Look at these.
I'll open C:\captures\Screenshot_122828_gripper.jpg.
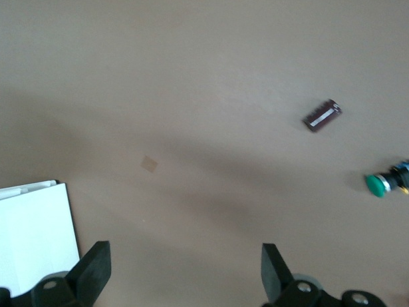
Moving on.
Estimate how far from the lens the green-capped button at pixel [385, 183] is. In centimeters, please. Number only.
39.5
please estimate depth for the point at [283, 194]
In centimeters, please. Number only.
45.6
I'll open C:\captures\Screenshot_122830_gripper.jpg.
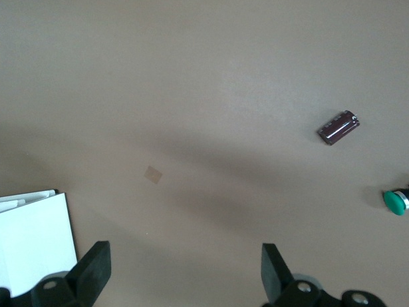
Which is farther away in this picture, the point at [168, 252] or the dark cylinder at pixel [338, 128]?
point at [168, 252]
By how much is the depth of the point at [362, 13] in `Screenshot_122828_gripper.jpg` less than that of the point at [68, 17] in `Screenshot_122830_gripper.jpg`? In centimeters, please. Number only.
7.2
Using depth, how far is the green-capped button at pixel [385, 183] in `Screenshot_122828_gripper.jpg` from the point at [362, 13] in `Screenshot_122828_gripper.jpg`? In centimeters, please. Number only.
26.9
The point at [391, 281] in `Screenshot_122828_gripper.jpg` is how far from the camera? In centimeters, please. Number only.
43.8
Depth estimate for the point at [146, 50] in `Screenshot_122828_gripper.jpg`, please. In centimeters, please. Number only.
47.6
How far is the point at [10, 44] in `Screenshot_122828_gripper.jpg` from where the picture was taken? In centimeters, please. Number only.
53.1
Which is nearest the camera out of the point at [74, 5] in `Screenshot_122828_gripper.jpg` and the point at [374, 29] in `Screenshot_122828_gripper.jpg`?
point at [374, 29] in `Screenshot_122828_gripper.jpg`
